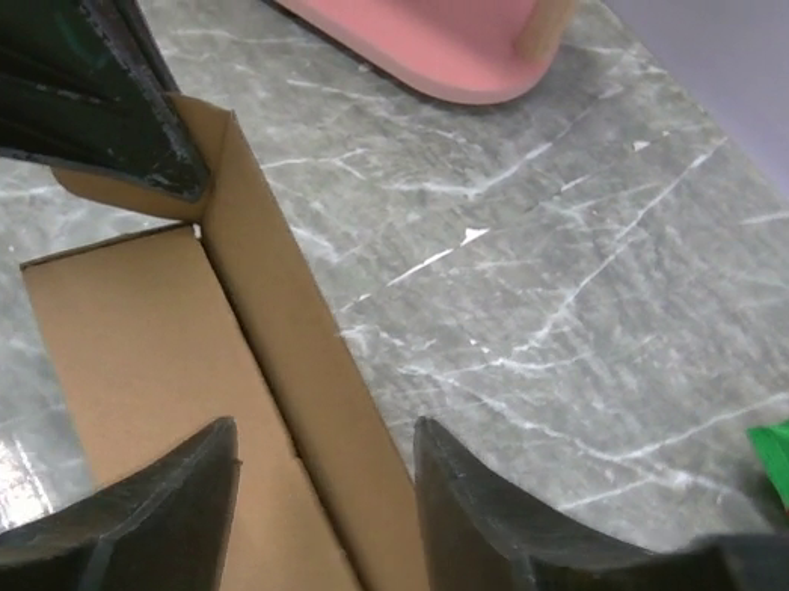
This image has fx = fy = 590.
Input: Across the image, toward the box at (190, 323), which way does the green bag at (783, 445) need to go? Left or right?
Output: left
Input: To place the green bag at (783, 445) at the box at (190, 323), would a person move it down or up in the picture?
Output: up
Input: Is the green bag at (783, 445) a place that the box at (190, 323) reaches by moving closer to the camera or farther from the camera?
Output: farther
